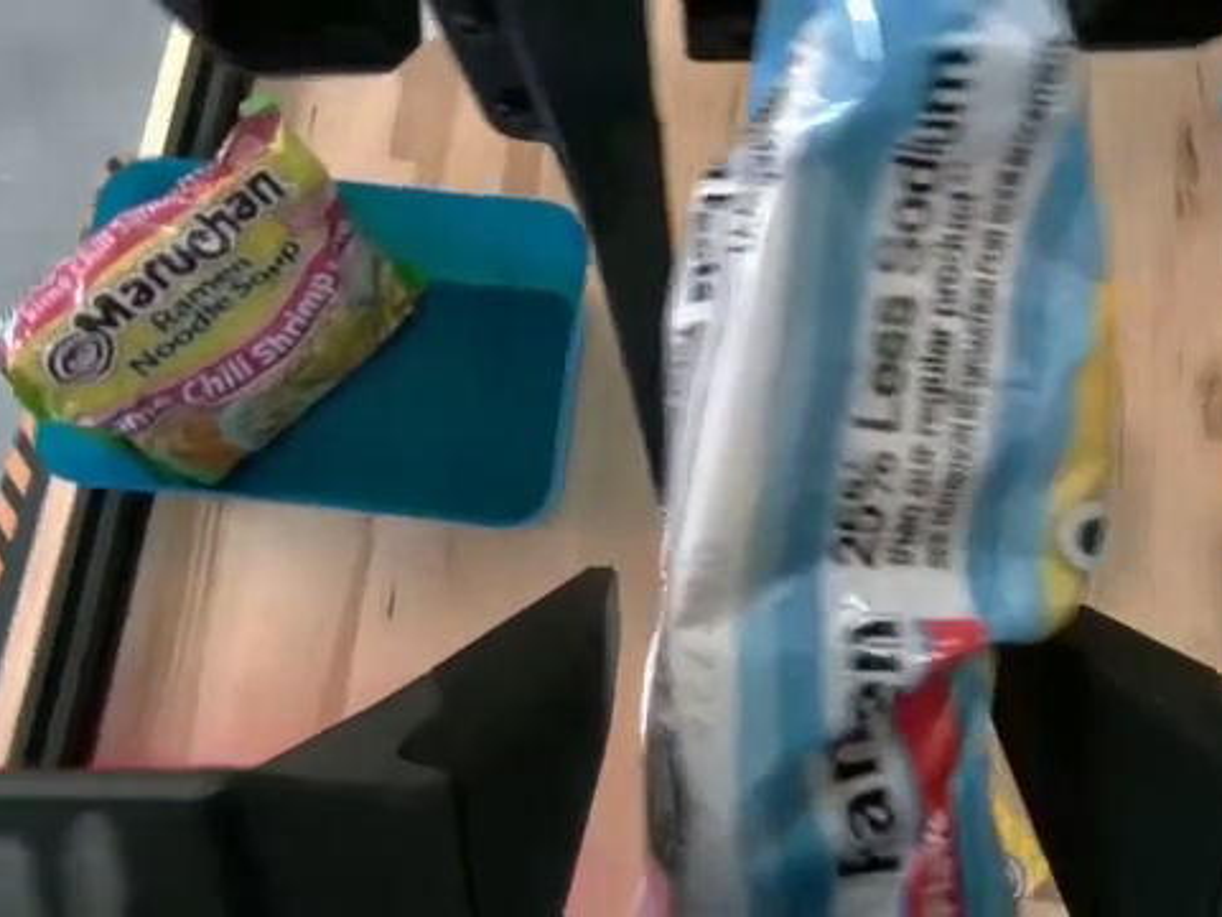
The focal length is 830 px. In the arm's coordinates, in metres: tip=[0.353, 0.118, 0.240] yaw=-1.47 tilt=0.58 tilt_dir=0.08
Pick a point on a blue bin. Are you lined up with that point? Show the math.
Blue bin: at (464, 383)
Spot straight below the gripper: (810, 609)
Gap right in the image ~ -0.127 m
Gap up in the image ~ 0.113 m
Image right, in the arm's axes = (cos(yaw), sin(yaw)) = (cos(-1.47), sin(-1.47)) = (0.101, -0.995)
Image up, in the arm's axes = (-sin(yaw), cos(yaw)) = (0.995, 0.101)
Move = gap right * image right + gap up * image up = -0.127 * (0.101, -0.995) + 0.113 * (0.995, 0.101) = (0.100, 0.138) m
Goal = tip + move = (0.353, 0.118) + (0.100, 0.138) = (0.453, 0.256) m
Length of the move = sqrt(0.100**2 + 0.138**2) = 0.170 m
Lined up (within 0.02 m)? 0.170 >= 0.02, so no
